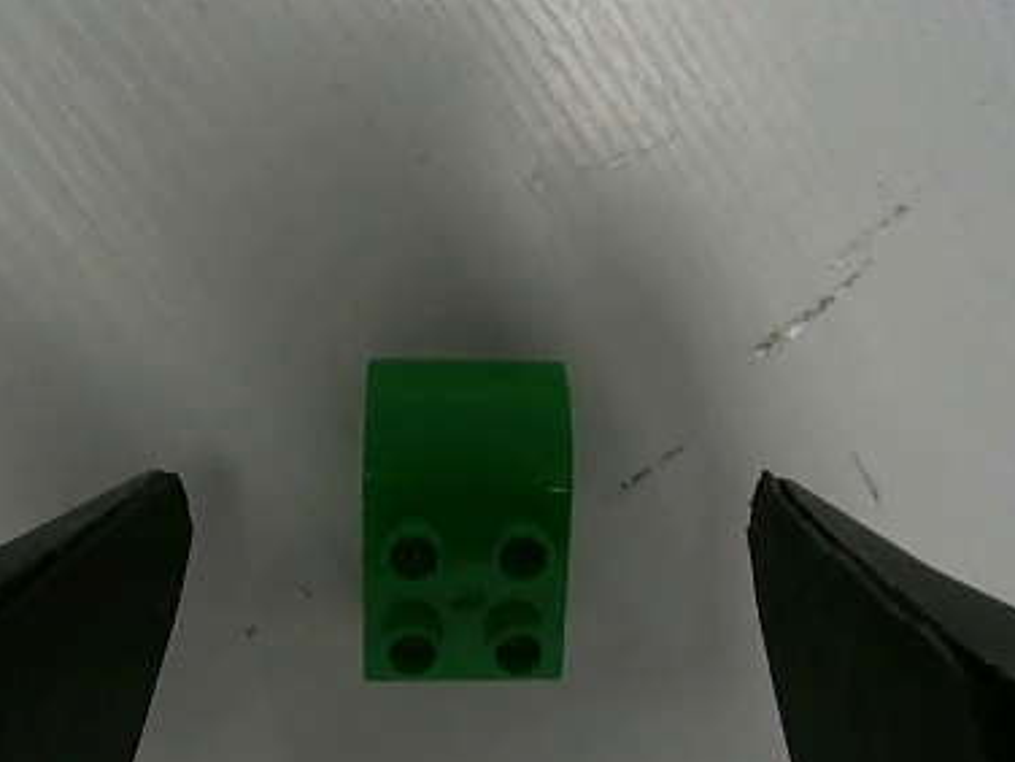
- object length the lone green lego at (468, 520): 2.0 inches
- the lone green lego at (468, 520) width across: 1.2 inches
